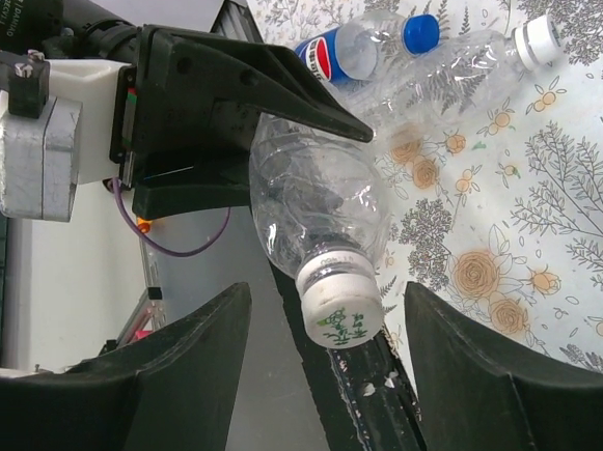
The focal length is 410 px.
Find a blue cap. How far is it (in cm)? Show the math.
Pixel: (419, 31)
Edges: (403, 38), (439, 29)
Size in the image = √((439 − 403)² + (38 − 29)²) = 37 px
Physical size ≈ 3.3 cm
Distance from the camera = focal length × physical size ÷ size in the image = 410 × 3.3 ÷ 37 = 36.6 cm
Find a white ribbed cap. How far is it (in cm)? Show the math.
Pixel: (539, 41)
Edges: (528, 22), (546, 64)
Size in the image = √((546 − 528)² + (64 − 22)²) = 46 px
Physical size ≈ 3.0 cm
Distance from the camera = focal length × physical size ÷ size in the image = 410 × 3.0 ÷ 46 = 26.7 cm
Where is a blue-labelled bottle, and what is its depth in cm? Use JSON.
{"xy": [331, 55], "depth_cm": 40.6}
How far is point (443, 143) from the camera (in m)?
0.368
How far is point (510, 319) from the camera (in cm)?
31.1
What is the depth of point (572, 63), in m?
0.291
